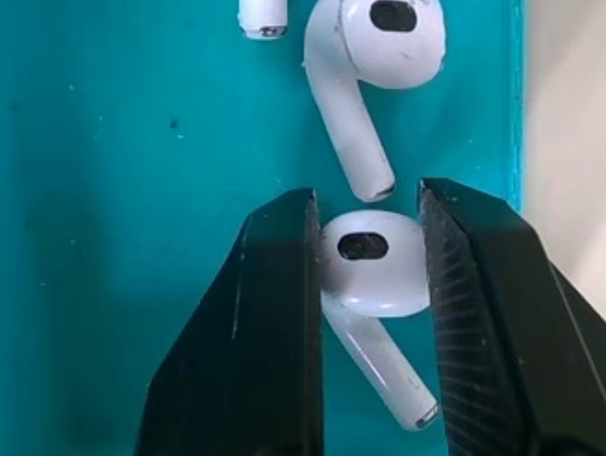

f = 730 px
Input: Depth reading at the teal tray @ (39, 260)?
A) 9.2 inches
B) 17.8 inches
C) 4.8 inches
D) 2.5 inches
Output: C)
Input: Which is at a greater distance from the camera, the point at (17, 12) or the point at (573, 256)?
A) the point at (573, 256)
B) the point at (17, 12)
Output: A)
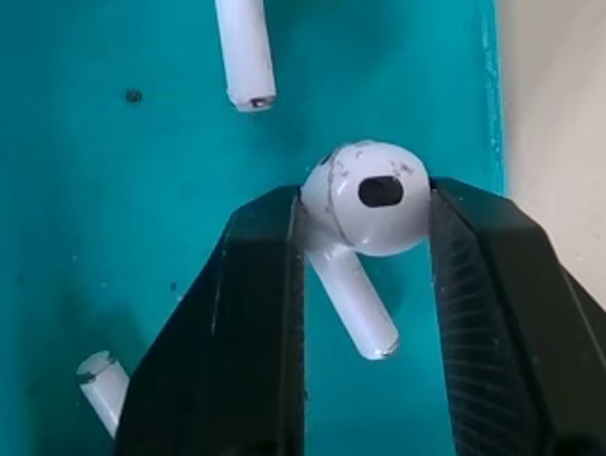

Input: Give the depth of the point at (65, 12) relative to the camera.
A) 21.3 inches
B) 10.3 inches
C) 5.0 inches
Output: C)
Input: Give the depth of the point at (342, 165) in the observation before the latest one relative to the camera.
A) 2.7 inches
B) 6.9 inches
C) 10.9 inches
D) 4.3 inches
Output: D)
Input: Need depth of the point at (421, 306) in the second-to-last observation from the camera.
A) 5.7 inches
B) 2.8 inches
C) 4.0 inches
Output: C)
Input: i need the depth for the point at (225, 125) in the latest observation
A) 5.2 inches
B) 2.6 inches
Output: A)
